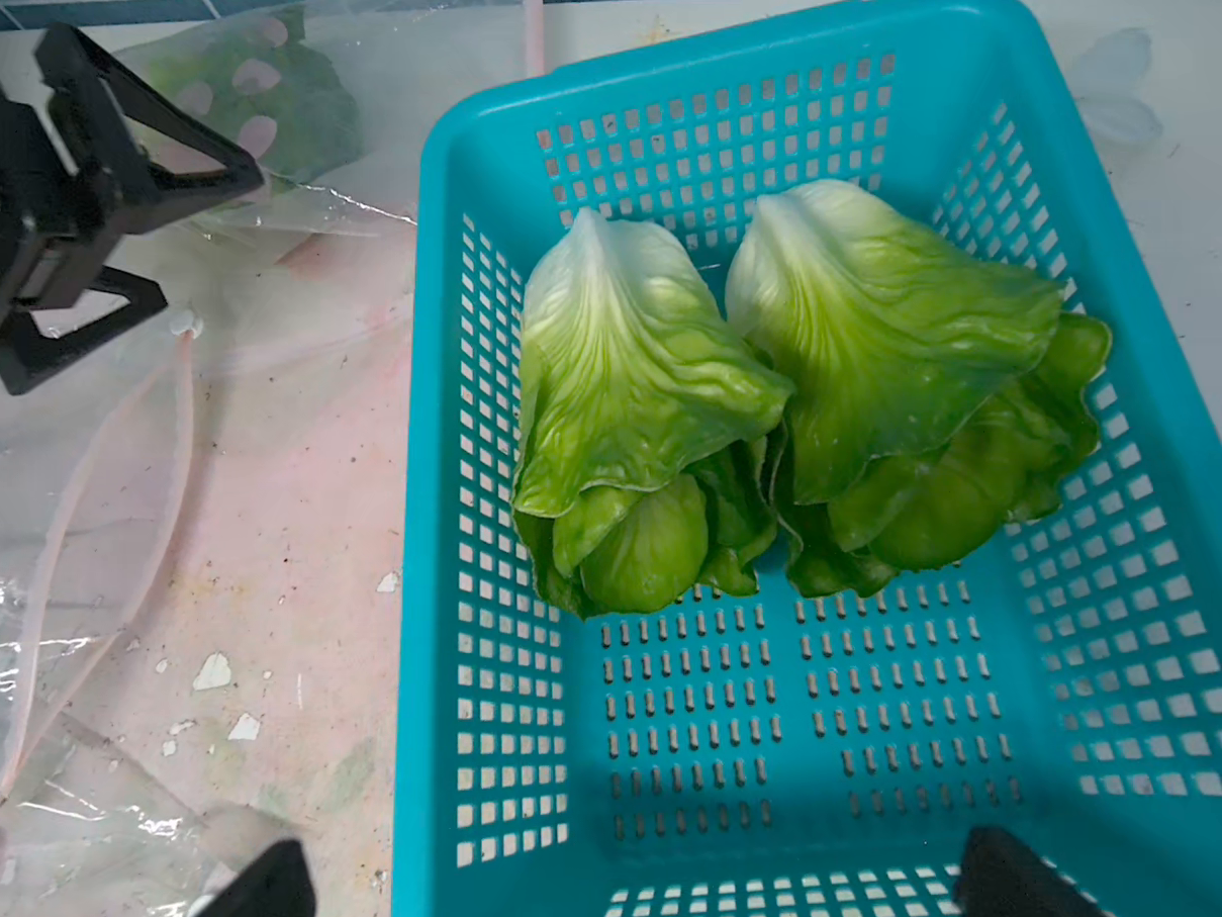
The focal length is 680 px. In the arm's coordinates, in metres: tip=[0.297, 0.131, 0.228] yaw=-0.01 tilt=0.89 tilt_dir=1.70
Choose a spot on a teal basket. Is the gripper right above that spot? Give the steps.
Teal basket: pixel (1153, 644)
Where the gripper would land: (712, 820)
Error right in the image ≈ 0.150 m
Error up in the image ≈ 0.052 m
Image right, in the arm's axes = (cos(yaw), sin(yaw)) = (cos(-0.01), sin(-0.01)) = (1.000, -0.010)
Image up, in the arm's axes = (-sin(yaw), cos(yaw)) = (0.010, 1.000)
Move = error right · image right + error up · image up = 0.150 · (1.000, -0.010) + 0.052 · (0.010, 1.000) = (0.151, 0.050) m
New position = tip + move = (0.297, 0.131) + (0.151, 0.050) = (0.448, 0.181) m
Length of the move = √(0.151² + 0.050²) = 0.159 m
Lined up (within 0.02 m)? 0.159 ≥ 0.02, so no
